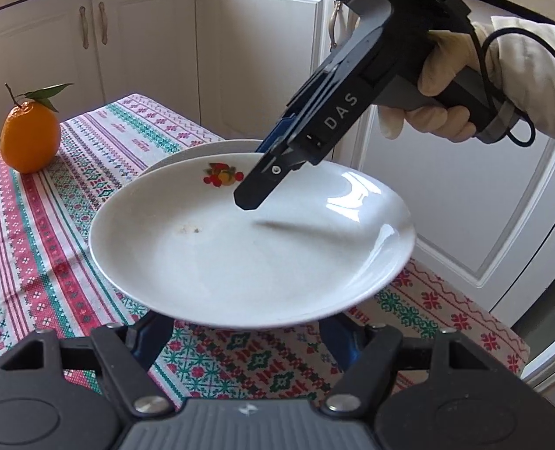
Point 329,169 appears at a camera distance of 23.0 cm.
Going straight from point 43,57 to point 194,233 covers 93.7 cm.
Point 334,262 and point 329,169 sit about 7.7 cm from each other.
Measured from the camera, point 43,57 is 67.9 cm away.
